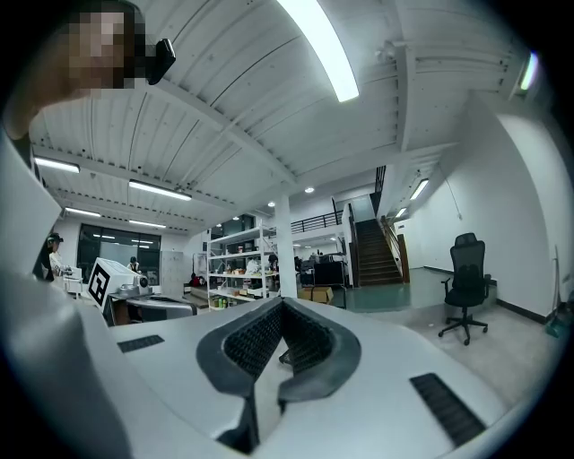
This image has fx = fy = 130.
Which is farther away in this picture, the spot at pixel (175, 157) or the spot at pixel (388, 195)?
the spot at pixel (388, 195)
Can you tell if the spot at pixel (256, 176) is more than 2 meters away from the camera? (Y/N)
Y
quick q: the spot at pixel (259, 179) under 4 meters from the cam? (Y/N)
Y
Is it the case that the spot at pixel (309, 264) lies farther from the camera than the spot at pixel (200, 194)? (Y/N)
Y
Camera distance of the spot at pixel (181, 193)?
roughly 2.19 meters
